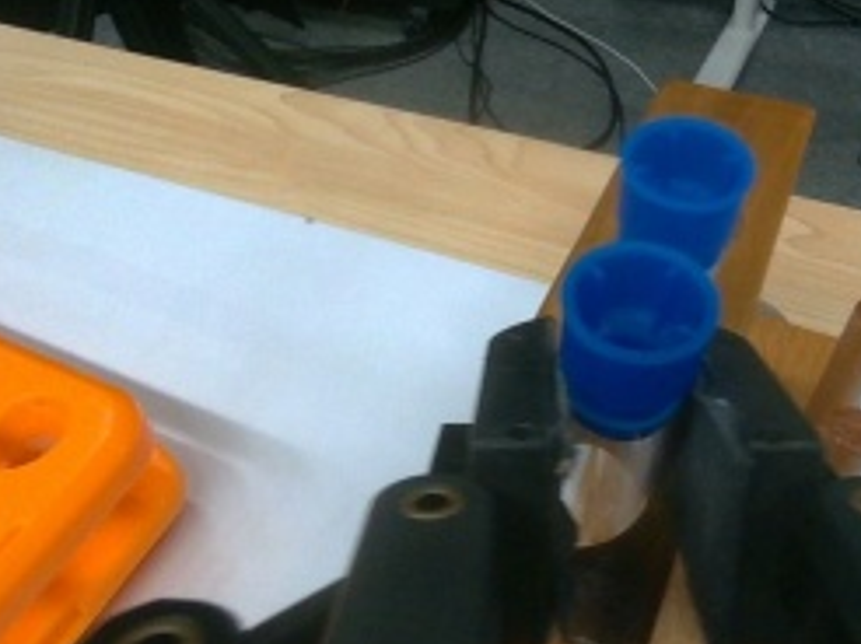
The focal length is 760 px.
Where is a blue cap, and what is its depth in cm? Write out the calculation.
Position in the image: (638, 327)
Edges: (632, 436), (645, 248)
Size in pixels = sqrt((645 - 632)^2 + (436 - 248)^2) = 188 px
True size ≈ 2.0 cm
Distance = focal length * true size / size in pixels = 760 * 2.0 / 188 = 8.1 cm
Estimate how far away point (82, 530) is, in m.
0.159
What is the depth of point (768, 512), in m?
0.074
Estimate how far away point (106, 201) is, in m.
0.288
